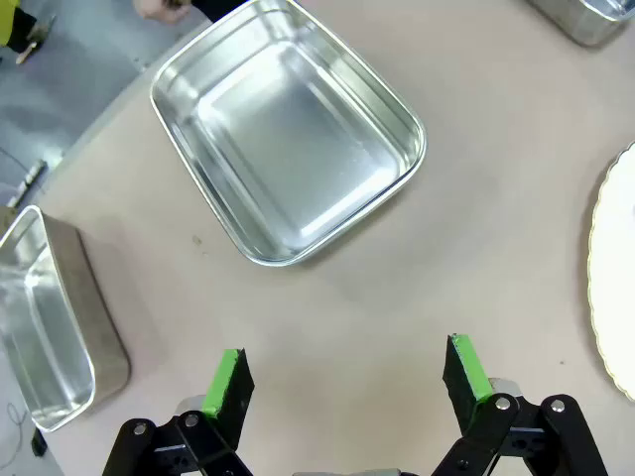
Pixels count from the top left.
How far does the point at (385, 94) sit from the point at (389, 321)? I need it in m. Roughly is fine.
0.15
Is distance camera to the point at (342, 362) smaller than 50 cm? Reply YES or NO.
YES
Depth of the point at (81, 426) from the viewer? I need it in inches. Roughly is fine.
11
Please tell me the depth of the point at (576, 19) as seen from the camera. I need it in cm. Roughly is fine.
20
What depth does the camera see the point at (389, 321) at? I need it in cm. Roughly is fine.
23
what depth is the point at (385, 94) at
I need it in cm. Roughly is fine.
21
